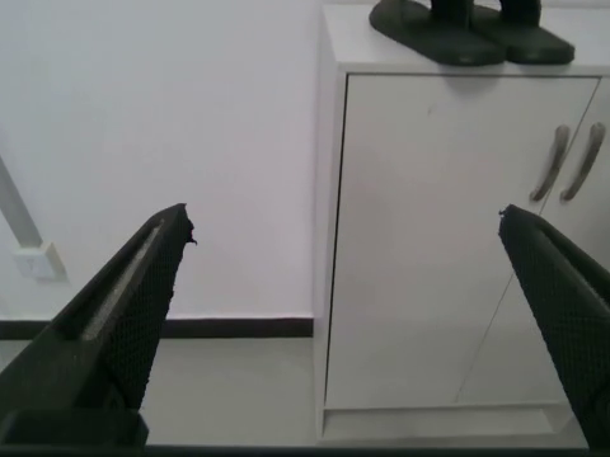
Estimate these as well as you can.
Report the depth value at the cabinet at (455, 254). No need to be exact.
Answer:
I'd estimate 52 cm.
Can you see whether the spot at pixel (348, 46) or the spot at pixel (290, 392) is farther from the camera?
Answer:
It would be the spot at pixel (290, 392).
Determine the additional camera distance of the spot at pixel (104, 89) over the spot at pixel (577, 144). No need to be exact.
Answer:
The spot at pixel (104, 89) is farther by 22 cm.
